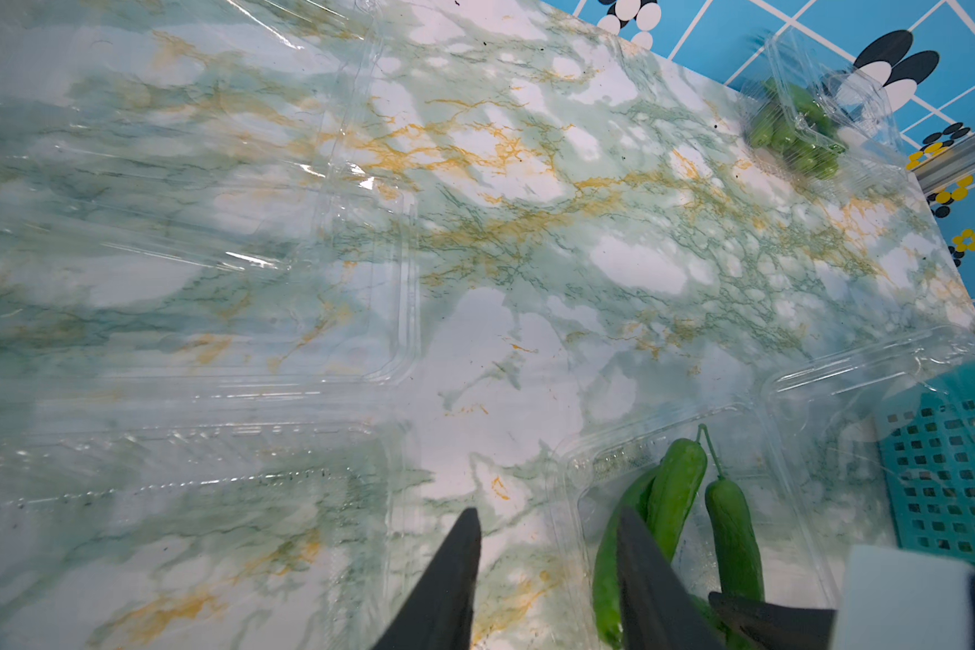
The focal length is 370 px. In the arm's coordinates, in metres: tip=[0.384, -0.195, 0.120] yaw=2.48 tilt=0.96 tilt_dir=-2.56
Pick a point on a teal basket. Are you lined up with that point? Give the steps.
Teal basket: pixel (968, 478)
Spot straight below the gripper: (452, 511)
Error right in the picture ≈ 0.339 m
Error up in the picture ≈ 0.012 m
Picture right, in the arm's axes = (cos(yaw), sin(yaw)) = (cos(2.48), sin(2.48)) = (-0.789, 0.614)
Picture up, in the arm's axes = (-sin(yaw), cos(yaw)) = (-0.614, -0.789)
Move = error right × picture right + error up × picture up = 0.339 × (-0.789, 0.614) + 0.012 × (-0.614, -0.789) = (-0.275, 0.199) m
Goal = tip + move = (0.384, -0.195) + (-0.275, 0.199) = (0.109, 0.004) m
Distance to move = √((-0.275)² + 0.199²) = 0.339 m
Lined up (within 0.02 m)? 0.339 ≥ 0.02, so no
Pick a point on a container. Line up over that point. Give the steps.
Container: pixel (800, 438)
Spot straight below the gripper: (452, 511)
Error right in the picture ≈ 0.267 m
Error up in the picture ≈ 0.042 m
Picture right, in the arm's axes = (cos(yaw), sin(yaw)) = (cos(2.48), sin(2.48)) = (-0.789, 0.614)
Picture up, in the arm's axes = (-sin(yaw), cos(yaw)) = (-0.614, -0.789)
Move = error right × picture right + error up × picture up = 0.267 × (-0.789, 0.614) + 0.042 × (-0.614, -0.789) = (-0.236, 0.131) m
Goal = tip + move = (0.384, -0.195) + (-0.236, 0.131) = (0.148, -0.064) m
Distance to move = √((-0.236)² + 0.131²) = 0.270 m
Lined up before the move (within 0.02 m)? 0.270 ≥ 0.02, so no
